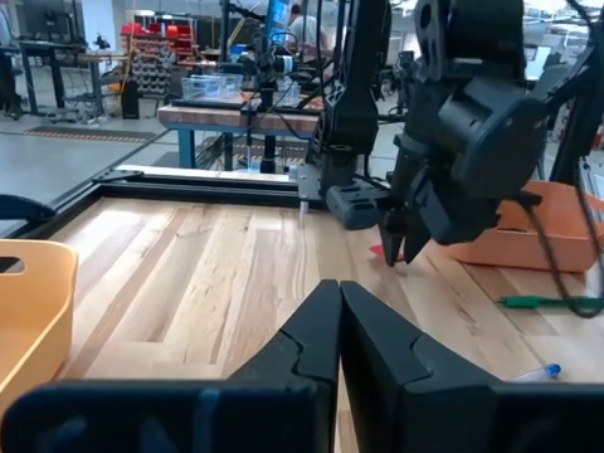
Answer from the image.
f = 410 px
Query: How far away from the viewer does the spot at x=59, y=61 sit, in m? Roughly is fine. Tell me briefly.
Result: From the lens, the spot at x=59, y=61 is about 4.52m away.
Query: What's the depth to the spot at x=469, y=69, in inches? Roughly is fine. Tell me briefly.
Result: The z-distance from the camera to the spot at x=469, y=69 is 12in.
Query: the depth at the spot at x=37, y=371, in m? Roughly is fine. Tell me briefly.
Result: The spot at x=37, y=371 is at a depth of 0.25m.
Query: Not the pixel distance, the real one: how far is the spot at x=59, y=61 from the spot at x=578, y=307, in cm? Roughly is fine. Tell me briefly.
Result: From the spot at x=59, y=61 to the spot at x=578, y=307 it is 541cm.
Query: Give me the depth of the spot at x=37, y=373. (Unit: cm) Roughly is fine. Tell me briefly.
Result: The z-distance from the camera to the spot at x=37, y=373 is 25cm.
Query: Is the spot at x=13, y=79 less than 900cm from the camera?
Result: yes
